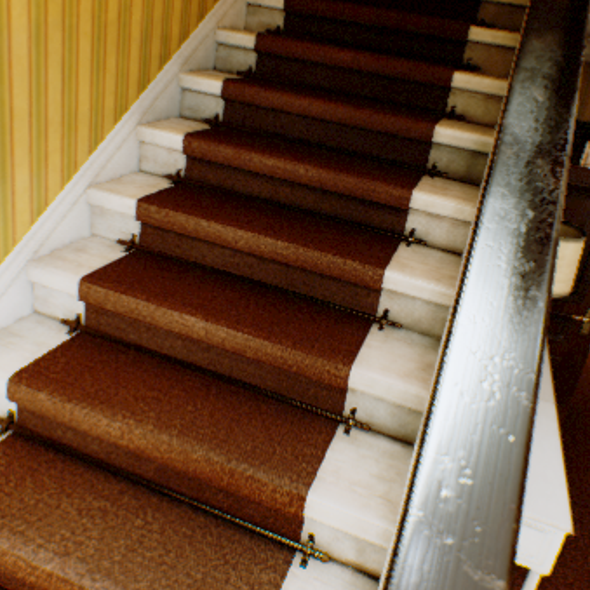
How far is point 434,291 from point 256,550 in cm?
102

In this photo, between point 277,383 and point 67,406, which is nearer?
point 67,406

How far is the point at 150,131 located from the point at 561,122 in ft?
6.52

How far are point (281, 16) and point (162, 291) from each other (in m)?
1.97

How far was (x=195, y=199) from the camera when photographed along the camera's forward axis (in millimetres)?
2425

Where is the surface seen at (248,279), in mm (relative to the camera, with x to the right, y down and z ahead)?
(-189, -80, 2302)

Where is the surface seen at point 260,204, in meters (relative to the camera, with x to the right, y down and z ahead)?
(-0.15, -0.42, 2.50)

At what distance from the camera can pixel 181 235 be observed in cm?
235

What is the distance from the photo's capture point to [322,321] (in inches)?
83.4

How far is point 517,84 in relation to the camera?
111 centimetres

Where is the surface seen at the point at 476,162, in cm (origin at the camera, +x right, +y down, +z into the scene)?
(83, -62, 247)

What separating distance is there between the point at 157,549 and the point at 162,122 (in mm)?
1878

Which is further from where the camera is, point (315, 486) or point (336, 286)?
point (336, 286)

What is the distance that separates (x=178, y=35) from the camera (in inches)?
104

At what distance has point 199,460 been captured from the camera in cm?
178

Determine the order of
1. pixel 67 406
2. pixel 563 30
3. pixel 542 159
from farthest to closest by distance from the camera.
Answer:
pixel 67 406 > pixel 563 30 > pixel 542 159

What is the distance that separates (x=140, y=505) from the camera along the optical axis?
1877 millimetres

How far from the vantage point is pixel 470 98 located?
2666mm

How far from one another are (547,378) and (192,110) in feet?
7.72

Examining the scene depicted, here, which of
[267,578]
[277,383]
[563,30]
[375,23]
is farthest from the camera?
[375,23]

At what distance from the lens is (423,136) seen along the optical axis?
8.03 feet

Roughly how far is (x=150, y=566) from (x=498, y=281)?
1.35 meters
